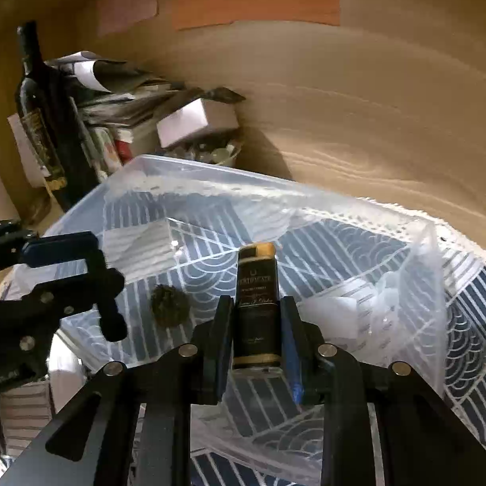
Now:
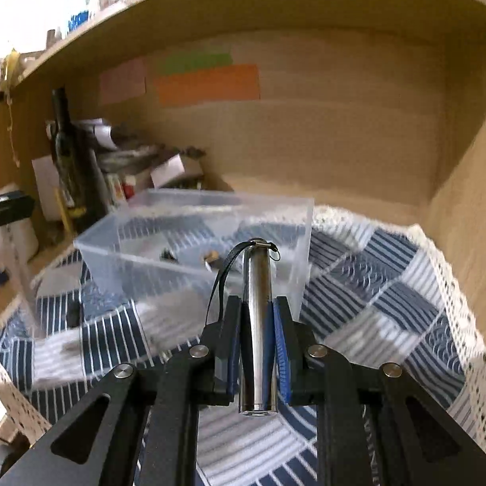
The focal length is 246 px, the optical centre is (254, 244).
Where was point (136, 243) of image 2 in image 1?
[127, 237]
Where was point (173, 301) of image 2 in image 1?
hidden
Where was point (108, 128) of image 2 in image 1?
[91, 62]
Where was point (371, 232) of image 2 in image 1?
[476, 271]
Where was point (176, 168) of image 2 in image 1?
[195, 119]
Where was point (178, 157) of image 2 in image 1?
[198, 103]
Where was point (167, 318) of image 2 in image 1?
hidden
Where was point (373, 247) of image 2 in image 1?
[473, 293]
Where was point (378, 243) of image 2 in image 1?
[480, 289]
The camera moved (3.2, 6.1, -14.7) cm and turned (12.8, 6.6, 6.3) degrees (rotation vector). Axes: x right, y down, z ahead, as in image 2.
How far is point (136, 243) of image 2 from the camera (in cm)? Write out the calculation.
Match in image 1: (127, 237)
Lens distortion: too large to triangulate
Estimated depth ~ 35.6 cm
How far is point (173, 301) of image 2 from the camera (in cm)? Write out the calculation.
Match in image 1: hidden, so can't triangulate
Estimated depth ~ 22.9 cm
